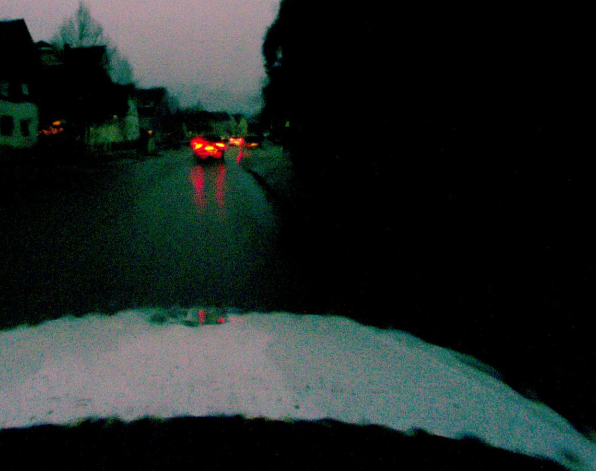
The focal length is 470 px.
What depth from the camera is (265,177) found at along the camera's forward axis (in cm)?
1539

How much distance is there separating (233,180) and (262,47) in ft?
20.3

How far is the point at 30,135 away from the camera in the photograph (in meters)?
32.4

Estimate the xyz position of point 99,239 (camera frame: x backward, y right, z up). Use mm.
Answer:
(-6662, -2979, -132)

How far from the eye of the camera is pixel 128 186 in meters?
13.7

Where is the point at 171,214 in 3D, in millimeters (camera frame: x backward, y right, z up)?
(-8795, -2455, 327)

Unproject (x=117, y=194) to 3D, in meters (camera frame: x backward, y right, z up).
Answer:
(-11.31, -4.65, 0.90)

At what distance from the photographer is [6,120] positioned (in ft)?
95.2

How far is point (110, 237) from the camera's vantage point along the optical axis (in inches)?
264

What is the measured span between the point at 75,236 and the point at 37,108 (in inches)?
1313

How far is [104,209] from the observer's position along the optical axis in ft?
30.0

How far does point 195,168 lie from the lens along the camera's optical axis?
84.4 ft

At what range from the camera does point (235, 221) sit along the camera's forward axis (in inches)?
324

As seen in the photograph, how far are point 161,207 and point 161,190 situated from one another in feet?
10.0

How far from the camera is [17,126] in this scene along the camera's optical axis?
29822 mm

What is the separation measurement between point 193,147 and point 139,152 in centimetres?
1848
